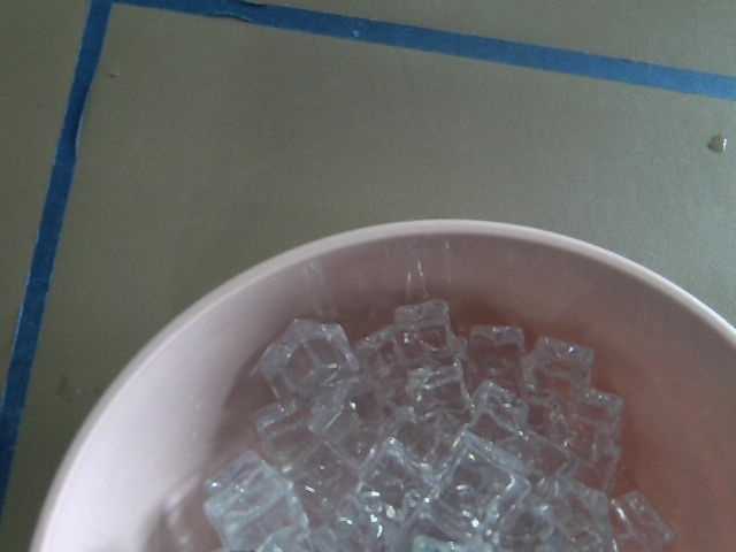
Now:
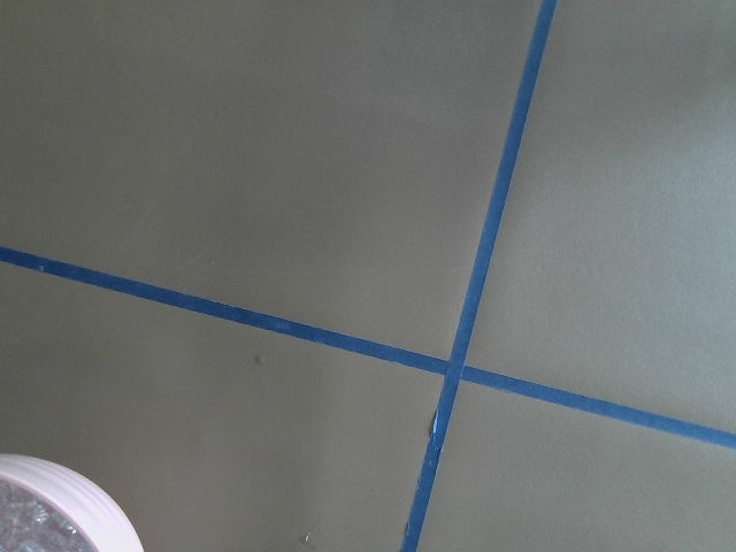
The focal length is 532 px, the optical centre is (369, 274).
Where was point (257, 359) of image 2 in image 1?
[711, 141]
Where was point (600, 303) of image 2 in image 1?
out of view
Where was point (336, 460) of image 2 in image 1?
out of view
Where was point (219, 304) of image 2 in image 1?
[642, 62]
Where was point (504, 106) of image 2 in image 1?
out of view
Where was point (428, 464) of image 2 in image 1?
out of view
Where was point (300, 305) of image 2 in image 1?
out of view
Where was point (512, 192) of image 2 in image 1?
out of view
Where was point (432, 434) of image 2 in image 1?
out of view
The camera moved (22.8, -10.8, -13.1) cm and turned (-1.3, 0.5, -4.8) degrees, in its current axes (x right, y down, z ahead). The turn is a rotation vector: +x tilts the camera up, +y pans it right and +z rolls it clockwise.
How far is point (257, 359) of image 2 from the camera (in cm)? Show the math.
Match in image 1: (711, 141)
Lens distortion: small
Corrected for the turn = (711, 141) rotated by (1.3, -0.5, 4.8) degrees = (717, 158)
Disparity in x = 717 - 257 = 460 px
Pixels from centre = 717 - 369 = 348 px
Depth = (focal length * move right - pixels from centre * move ahead) / disparity = (532 * 22.8 - 348 * (-13.1)) / 460 = (12129.6 - (-4558.8)) / 460 = 16688.4 / 460 = 36.3 cm
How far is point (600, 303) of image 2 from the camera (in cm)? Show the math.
Match in image 1: out of view, so can't triangulate
Depth: about 36.5 cm
